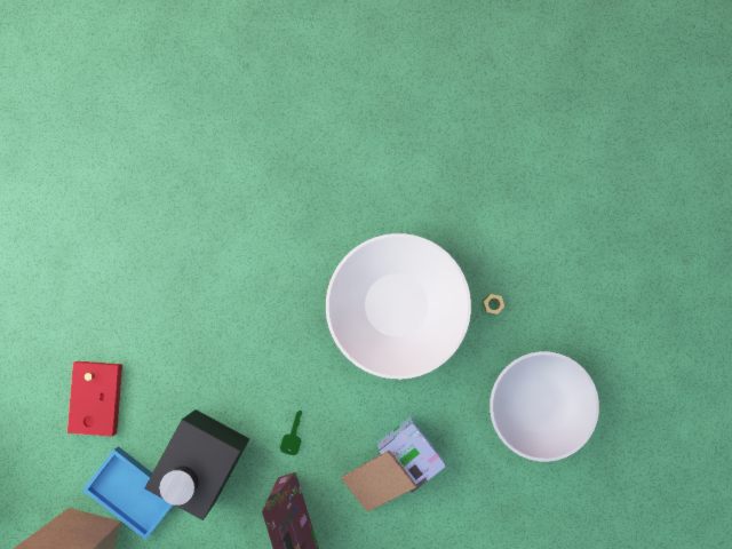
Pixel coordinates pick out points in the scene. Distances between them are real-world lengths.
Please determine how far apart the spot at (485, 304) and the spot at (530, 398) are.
approx. 10.9cm

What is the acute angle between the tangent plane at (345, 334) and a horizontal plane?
approx. 45 deg

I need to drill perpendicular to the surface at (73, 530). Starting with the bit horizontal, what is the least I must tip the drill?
approx. 0 deg

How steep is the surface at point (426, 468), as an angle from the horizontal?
approx. 0 deg

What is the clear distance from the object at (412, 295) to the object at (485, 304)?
approx. 3.3cm

